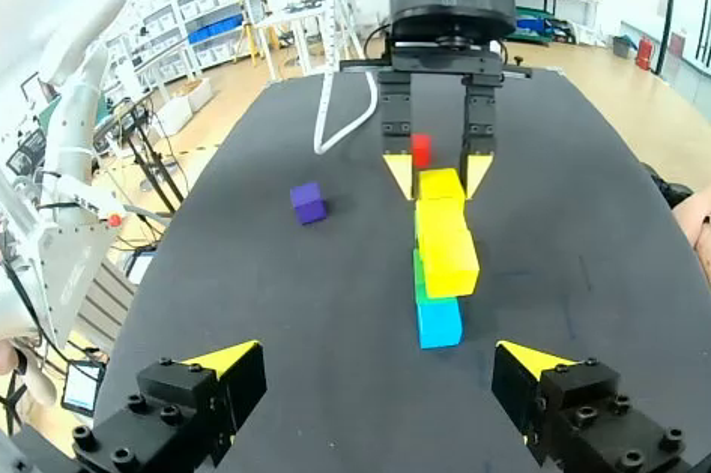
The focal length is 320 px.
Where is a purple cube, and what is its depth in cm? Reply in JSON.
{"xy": [305, 197], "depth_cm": 32.2}
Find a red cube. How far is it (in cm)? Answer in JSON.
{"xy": [421, 155], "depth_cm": 37.1}
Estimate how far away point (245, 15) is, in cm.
315.2
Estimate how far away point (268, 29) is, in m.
3.093
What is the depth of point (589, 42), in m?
3.339
